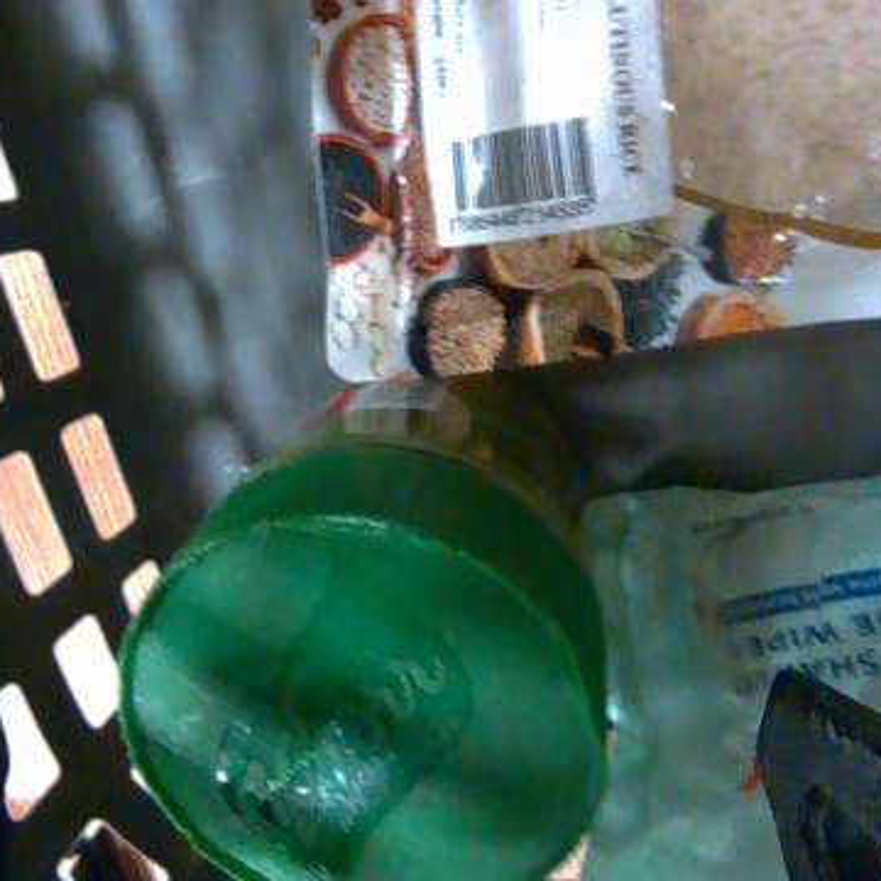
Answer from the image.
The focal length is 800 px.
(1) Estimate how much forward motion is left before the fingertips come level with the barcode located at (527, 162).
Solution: Around 57 mm.
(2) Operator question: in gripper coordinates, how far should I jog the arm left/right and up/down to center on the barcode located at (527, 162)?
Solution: Right by 22 mm, then up by 57 mm.
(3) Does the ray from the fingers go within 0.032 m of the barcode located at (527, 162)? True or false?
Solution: False.
